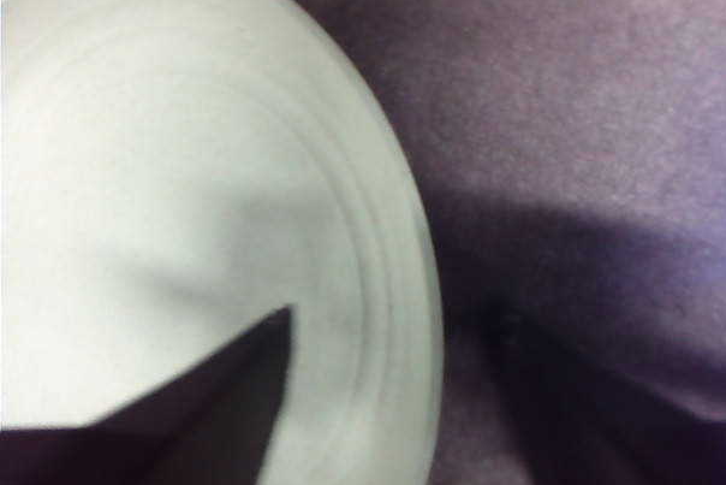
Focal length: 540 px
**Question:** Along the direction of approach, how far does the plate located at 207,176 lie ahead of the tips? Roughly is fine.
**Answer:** 0.03 metres

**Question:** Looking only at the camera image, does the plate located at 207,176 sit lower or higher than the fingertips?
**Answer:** higher

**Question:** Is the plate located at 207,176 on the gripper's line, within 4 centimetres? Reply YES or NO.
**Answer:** NO

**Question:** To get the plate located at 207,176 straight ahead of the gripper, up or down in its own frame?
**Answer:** up

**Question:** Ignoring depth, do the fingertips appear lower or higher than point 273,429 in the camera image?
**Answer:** higher

